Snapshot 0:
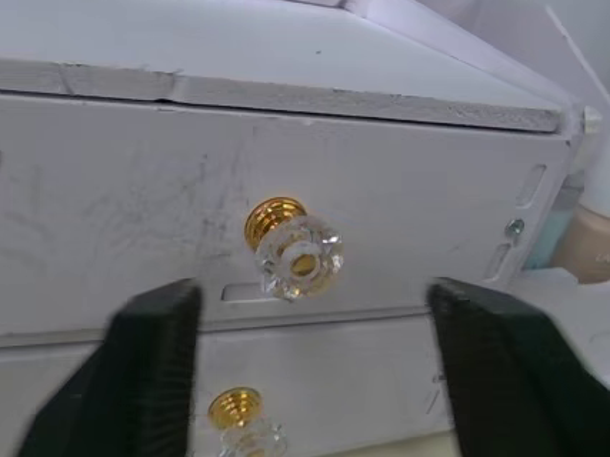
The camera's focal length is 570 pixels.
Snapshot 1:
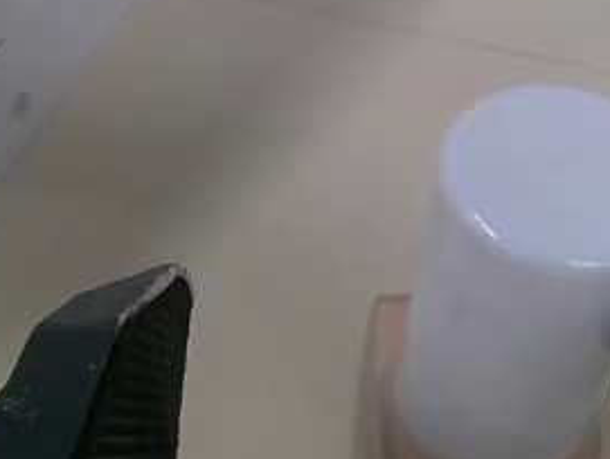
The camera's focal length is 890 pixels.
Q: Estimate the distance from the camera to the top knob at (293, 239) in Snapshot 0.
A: 11.5 cm
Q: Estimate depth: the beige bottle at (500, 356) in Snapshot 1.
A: 8.5 cm
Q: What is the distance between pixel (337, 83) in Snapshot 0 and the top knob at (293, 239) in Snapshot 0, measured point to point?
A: 3.3 cm
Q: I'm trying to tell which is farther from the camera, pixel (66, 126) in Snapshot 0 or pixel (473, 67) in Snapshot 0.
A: pixel (473, 67) in Snapshot 0
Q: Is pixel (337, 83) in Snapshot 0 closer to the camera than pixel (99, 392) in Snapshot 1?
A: no
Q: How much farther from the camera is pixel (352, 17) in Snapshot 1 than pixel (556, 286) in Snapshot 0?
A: 6.0 cm
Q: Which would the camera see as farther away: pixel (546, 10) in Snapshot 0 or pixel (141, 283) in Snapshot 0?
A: pixel (546, 10) in Snapshot 0
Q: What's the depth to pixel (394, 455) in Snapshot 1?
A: 10.6 cm
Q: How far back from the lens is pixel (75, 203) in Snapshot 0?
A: 10.5 cm
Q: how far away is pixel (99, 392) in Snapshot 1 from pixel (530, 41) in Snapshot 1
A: 20.2 cm
